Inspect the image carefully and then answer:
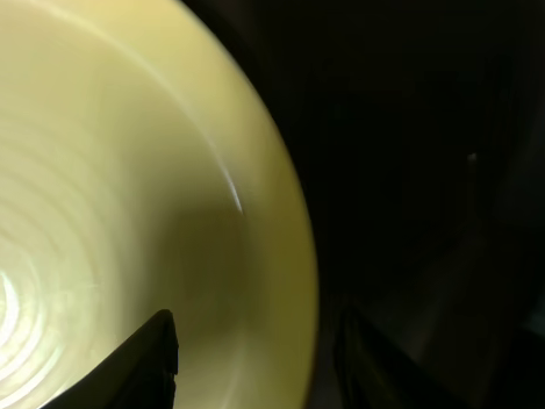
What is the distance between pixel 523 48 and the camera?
130 millimetres

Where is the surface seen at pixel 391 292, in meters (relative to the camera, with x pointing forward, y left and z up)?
(0.124, -0.038, -0.028)

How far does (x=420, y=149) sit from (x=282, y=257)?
5.7 centimetres

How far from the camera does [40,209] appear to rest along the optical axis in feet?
0.317

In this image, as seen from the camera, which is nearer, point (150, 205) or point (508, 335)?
point (150, 205)

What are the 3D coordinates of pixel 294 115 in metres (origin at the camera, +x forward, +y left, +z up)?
(0.113, -0.006, 0.027)

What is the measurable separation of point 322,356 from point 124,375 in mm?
75

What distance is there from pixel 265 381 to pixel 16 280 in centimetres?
7.5

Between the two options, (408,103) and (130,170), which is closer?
(130,170)

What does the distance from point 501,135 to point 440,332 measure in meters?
0.069

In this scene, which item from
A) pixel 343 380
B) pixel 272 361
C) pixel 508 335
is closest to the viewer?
pixel 343 380

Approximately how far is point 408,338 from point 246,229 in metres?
0.066

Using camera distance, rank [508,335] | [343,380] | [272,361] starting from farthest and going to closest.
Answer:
[508,335] → [272,361] → [343,380]

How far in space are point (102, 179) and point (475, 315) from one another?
0.126m

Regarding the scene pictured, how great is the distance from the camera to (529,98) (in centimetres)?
13.1

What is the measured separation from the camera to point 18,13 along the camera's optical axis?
93 millimetres

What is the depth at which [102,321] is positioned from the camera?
10.2cm

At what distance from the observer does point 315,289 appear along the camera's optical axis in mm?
111

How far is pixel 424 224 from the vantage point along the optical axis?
126mm

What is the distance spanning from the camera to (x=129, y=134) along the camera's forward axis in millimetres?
102

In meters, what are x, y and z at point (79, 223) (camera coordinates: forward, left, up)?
(0.099, 0.052, -0.005)

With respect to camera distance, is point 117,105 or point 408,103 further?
point 408,103

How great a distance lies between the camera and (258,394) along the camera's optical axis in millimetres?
111
